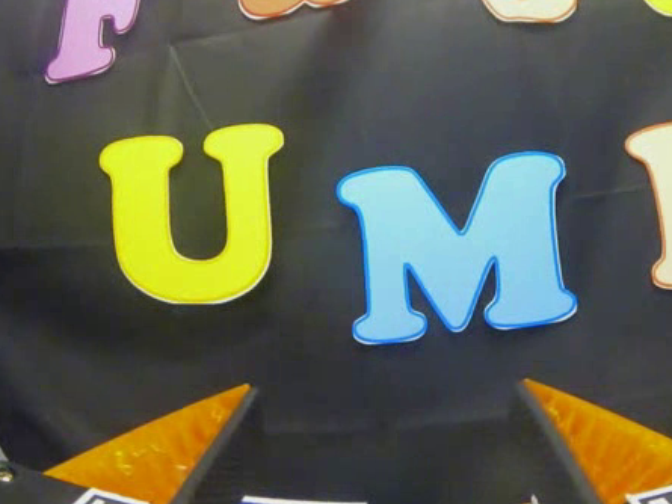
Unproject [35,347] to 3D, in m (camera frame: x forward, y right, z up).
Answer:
(0.858, -0.611, -0.238)

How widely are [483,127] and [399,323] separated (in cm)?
37.3

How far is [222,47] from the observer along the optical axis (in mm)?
806

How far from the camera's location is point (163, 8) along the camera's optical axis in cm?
83.6

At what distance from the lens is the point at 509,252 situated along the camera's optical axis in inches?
28.14

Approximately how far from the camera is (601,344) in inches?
26.90

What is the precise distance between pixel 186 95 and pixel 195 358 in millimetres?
520

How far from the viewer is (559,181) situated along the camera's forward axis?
0.700 m

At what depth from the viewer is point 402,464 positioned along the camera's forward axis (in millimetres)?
738

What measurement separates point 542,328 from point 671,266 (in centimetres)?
24.1

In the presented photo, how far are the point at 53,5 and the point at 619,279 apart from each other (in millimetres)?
1338

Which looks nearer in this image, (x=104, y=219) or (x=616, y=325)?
(x=616, y=325)

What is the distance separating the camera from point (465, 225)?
728 mm

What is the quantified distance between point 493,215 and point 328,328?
32.2 cm

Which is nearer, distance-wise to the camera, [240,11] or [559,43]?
[559,43]

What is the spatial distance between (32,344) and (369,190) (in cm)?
75.8

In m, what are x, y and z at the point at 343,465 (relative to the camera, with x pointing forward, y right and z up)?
(0.754, 0.003, -0.408)

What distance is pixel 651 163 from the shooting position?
662 mm

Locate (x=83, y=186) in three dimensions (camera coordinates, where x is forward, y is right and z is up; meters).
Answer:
(0.845, -0.480, 0.127)

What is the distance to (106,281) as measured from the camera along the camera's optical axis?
0.830 m
